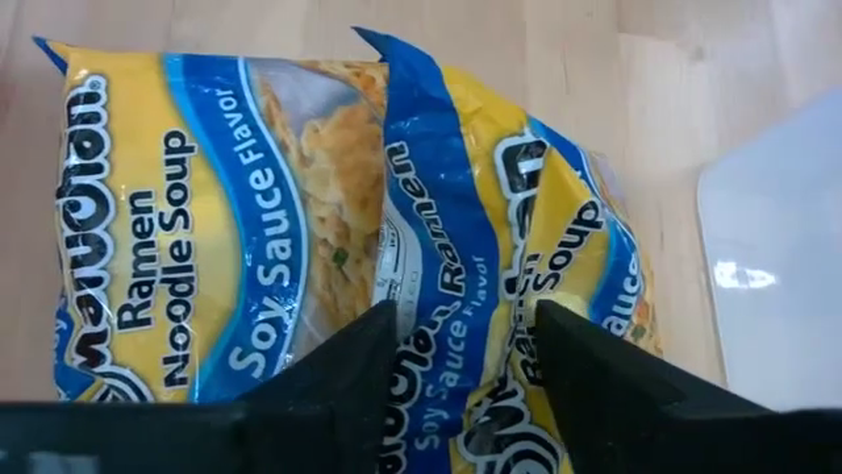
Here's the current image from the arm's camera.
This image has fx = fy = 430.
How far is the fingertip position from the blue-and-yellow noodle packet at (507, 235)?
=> 2.5 cm.
